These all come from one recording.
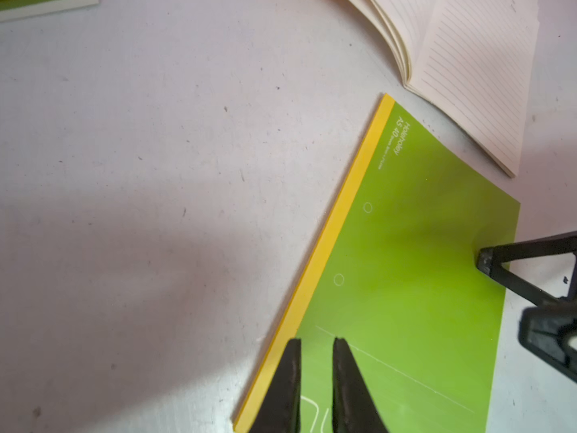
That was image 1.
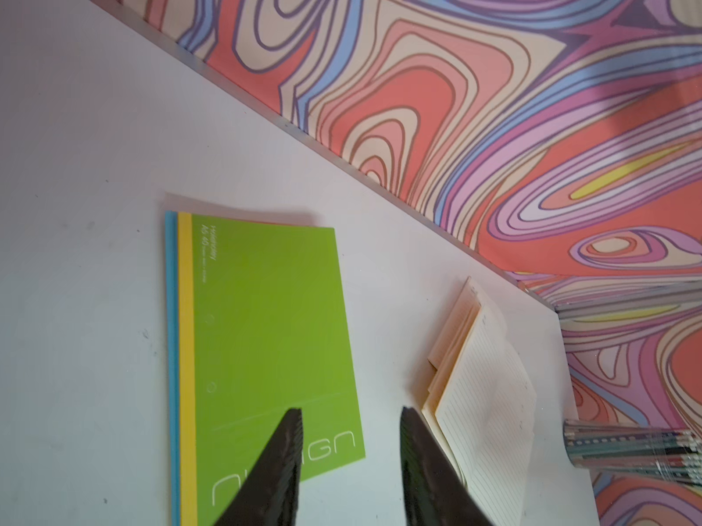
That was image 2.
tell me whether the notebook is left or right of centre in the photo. right
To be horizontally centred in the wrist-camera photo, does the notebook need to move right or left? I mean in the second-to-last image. left
